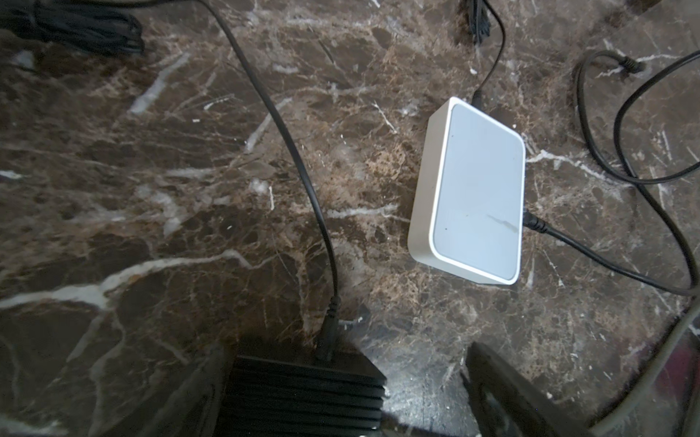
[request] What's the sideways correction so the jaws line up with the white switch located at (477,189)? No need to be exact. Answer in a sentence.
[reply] To line the gripper up with the white switch located at (477,189), it needs to move 9 centimetres to the right.
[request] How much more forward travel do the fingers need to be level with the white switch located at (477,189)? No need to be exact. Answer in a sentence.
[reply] Counting only the direction the gripper points, the white switch located at (477,189) is ahead of the jaw tips by 8 centimetres.
